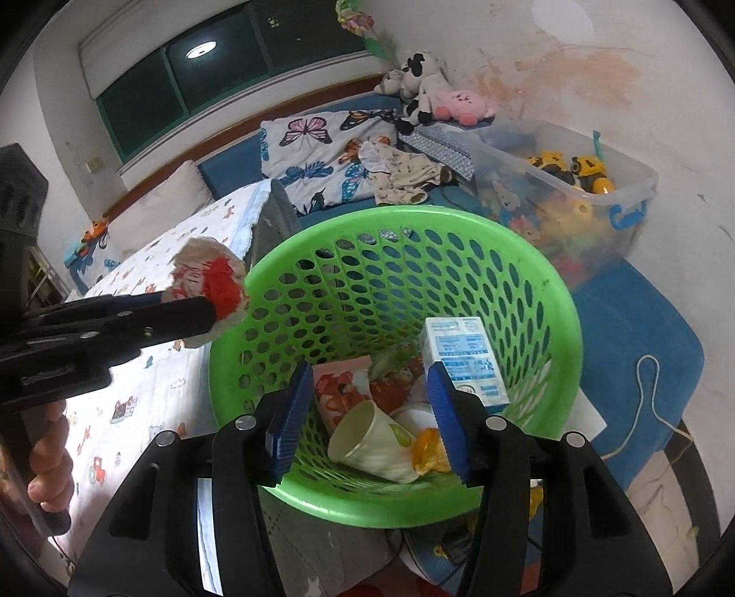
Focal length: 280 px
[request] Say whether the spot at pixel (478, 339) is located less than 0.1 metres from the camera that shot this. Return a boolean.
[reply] False
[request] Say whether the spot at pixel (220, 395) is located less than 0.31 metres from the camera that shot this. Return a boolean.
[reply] True
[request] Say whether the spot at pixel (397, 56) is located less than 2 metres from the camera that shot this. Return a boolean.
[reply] True
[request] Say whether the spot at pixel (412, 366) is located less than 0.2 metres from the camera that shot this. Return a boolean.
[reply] False
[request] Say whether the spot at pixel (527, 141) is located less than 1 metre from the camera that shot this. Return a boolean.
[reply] True
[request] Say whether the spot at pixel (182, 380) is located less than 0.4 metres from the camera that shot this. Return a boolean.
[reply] True
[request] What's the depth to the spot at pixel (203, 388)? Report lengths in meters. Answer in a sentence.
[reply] The range from the camera to the spot at pixel (203, 388) is 0.189 metres.
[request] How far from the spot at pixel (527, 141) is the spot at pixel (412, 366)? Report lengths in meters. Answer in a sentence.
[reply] The spot at pixel (412, 366) and the spot at pixel (527, 141) sit about 0.767 metres from each other.
